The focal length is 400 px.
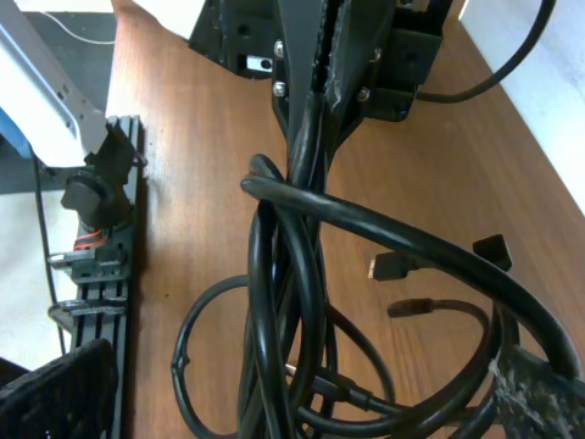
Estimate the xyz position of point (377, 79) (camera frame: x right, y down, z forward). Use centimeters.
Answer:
(4.2, -7.0, 19.6)

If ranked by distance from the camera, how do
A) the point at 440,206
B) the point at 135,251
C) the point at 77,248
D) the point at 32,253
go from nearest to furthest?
the point at 77,248
the point at 135,251
the point at 440,206
the point at 32,253

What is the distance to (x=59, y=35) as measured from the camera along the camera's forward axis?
2.009 meters

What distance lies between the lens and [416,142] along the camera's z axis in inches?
28.65

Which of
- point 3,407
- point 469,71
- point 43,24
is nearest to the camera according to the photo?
point 3,407

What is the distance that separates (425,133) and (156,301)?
555 mm

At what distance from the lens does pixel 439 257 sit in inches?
3.27

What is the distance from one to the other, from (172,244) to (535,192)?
627mm

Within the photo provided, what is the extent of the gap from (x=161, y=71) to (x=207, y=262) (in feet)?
1.371

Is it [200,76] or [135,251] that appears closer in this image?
[135,251]

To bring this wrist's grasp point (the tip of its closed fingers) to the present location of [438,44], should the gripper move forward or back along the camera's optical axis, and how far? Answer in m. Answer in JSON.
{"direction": "forward", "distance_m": 0.089}

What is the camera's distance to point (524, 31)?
78.3cm

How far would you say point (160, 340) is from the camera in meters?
0.493

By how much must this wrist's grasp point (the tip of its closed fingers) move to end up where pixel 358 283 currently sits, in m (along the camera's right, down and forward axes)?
(0.091, 0.056, 0.465)

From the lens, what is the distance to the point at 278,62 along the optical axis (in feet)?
0.586

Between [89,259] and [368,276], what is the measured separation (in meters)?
0.368

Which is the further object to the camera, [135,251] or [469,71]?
[469,71]

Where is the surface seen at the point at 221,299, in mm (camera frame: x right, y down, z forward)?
(-94, 106, 529)

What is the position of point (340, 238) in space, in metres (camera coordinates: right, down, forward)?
(0.073, 0.029, 0.598)

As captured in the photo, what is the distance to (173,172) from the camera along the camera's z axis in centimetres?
63.3

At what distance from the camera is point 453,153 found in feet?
2.370

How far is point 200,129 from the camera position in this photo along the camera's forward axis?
2.261 ft

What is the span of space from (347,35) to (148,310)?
45.8 cm

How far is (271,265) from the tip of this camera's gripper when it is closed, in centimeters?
2.8

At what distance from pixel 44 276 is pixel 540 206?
4.774 feet

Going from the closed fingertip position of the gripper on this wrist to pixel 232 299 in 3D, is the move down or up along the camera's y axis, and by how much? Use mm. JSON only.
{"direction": "down", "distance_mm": 71}

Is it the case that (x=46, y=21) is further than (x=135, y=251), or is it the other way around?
(x=46, y=21)
